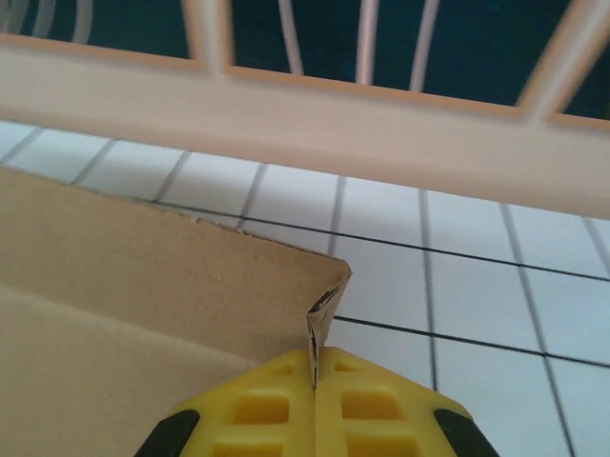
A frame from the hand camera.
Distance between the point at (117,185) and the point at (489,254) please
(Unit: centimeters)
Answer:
About 42.1 cm, straight-line.
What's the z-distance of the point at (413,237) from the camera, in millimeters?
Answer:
About 409 mm.
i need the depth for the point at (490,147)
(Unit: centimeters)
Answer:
42.8 cm.
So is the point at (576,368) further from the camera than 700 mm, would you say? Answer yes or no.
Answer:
No
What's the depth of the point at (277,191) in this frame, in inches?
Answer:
It's about 17.4 in away.
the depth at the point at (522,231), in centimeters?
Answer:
42.7 cm, roughly.
